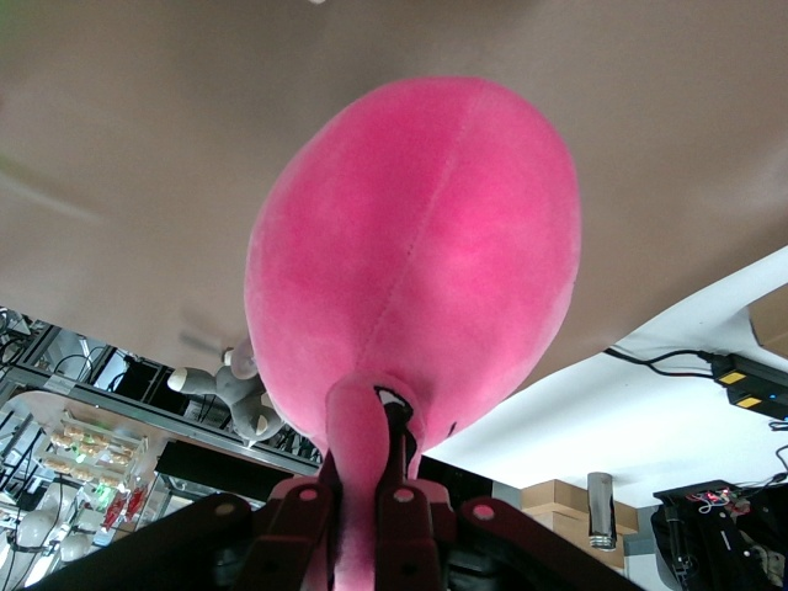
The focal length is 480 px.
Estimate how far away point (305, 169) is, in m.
0.196
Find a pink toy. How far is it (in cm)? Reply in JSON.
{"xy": [414, 249], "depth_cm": 17.2}
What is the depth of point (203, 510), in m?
0.111
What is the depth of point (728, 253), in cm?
57.1
